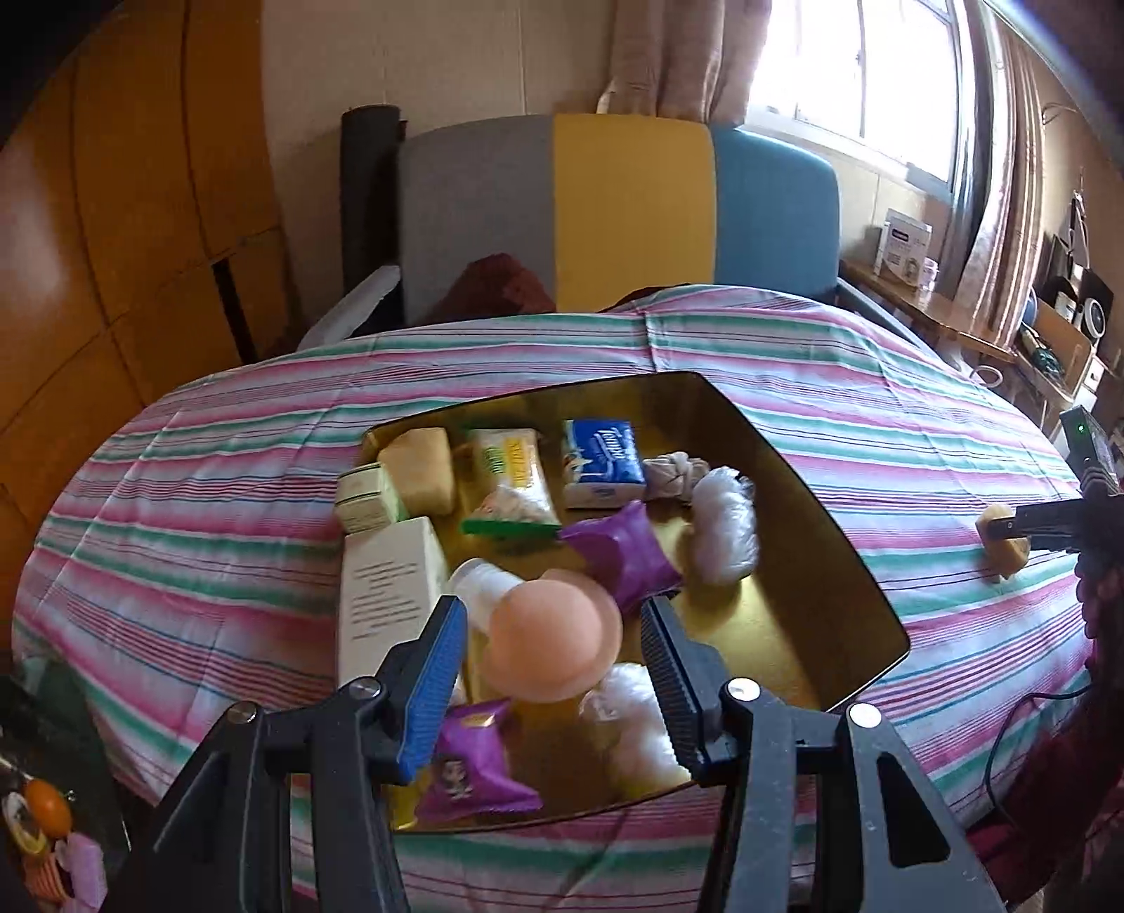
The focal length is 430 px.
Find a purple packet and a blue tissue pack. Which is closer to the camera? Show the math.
Purple packet: at (622, 559), depth ≈ 22.6 cm
Blue tissue pack: at (603, 463), depth ≈ 28.9 cm
Compare the depths: 22.6 < 28.9
Answer: purple packet
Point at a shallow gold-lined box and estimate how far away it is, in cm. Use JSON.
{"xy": [804, 497], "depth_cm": 23.9}
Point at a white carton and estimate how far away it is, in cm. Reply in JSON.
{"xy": [387, 598], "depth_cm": 19.5}
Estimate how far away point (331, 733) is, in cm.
6.1
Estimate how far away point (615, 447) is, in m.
0.30
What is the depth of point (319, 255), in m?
1.10
